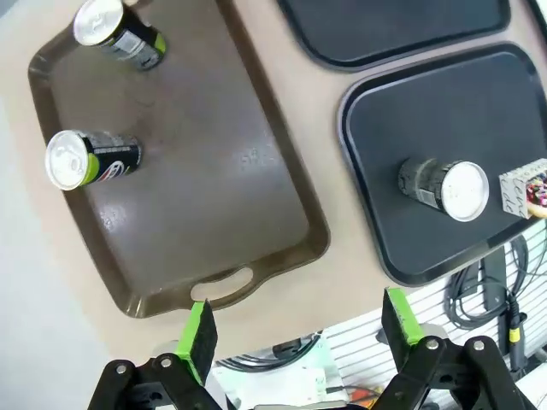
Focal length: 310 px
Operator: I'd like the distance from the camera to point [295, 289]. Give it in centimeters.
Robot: 38.3 cm
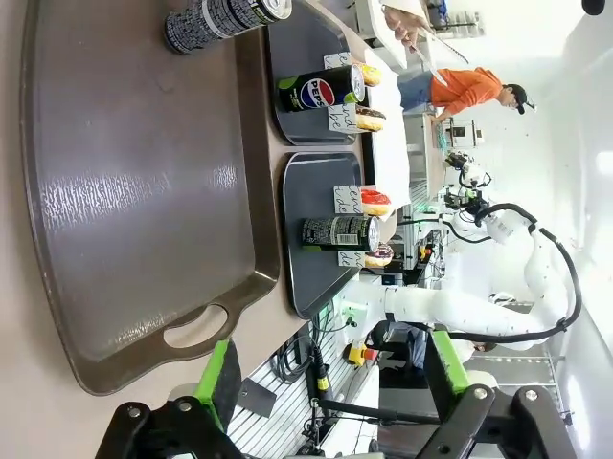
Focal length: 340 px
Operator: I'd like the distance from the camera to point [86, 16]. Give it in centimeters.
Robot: 18.7 cm
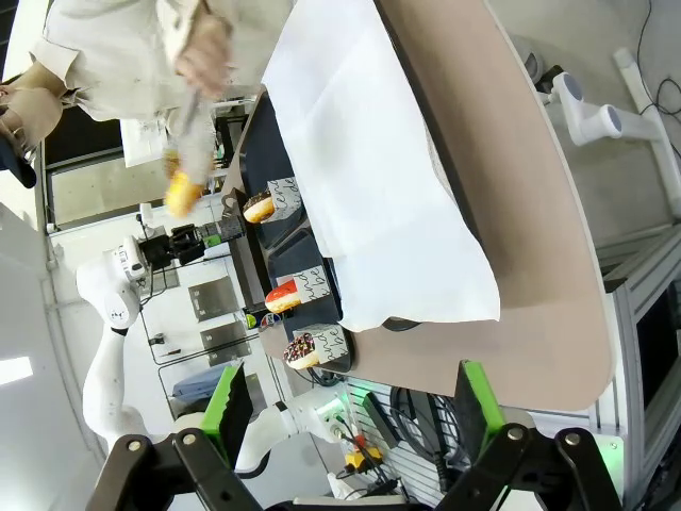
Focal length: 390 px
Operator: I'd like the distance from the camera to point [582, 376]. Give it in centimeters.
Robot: 27.0 cm
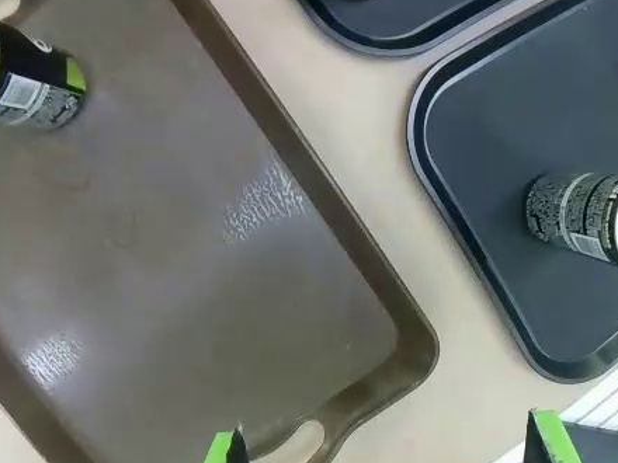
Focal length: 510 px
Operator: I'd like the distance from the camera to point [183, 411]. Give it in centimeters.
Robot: 33.9 cm
